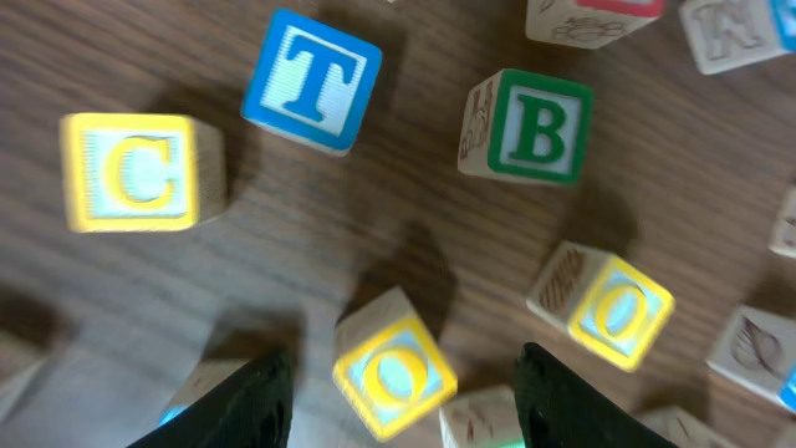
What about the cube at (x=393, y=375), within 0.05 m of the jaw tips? Yes
